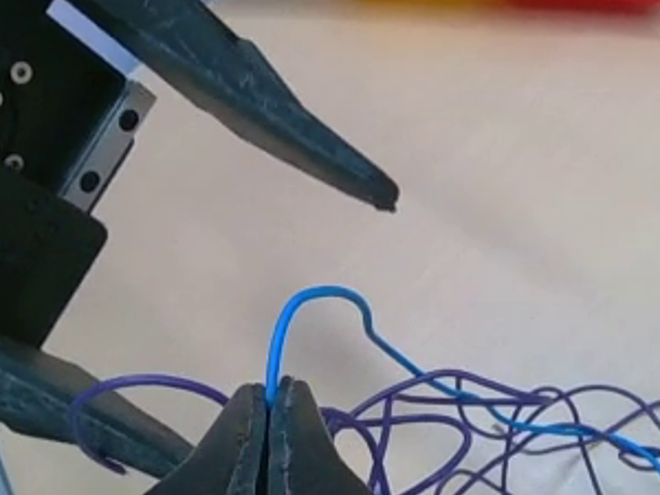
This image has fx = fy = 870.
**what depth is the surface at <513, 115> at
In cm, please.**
46 cm

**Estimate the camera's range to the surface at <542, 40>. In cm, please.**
48 cm

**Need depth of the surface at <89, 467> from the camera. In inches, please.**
18 in

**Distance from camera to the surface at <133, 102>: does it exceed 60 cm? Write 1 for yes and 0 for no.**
0

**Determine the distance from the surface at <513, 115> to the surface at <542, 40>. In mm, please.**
54 mm

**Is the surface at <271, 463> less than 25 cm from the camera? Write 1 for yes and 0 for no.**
1

